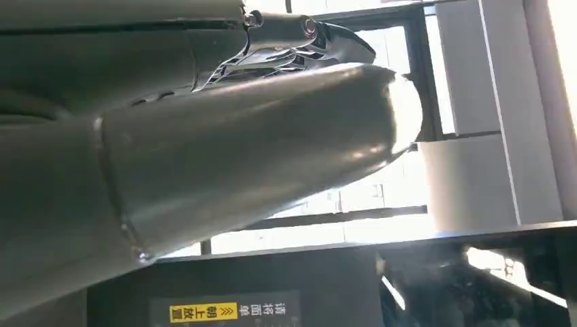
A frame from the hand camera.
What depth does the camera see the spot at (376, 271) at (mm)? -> Roughly 358 mm.
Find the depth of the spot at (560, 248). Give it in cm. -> Roughly 35.1 cm.
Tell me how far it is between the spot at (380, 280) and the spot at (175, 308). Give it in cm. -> Roughly 25.4 cm.
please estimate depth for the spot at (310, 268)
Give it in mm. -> Roughly 359 mm.
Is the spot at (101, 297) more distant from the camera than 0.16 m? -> Yes.
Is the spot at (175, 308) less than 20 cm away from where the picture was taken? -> No.
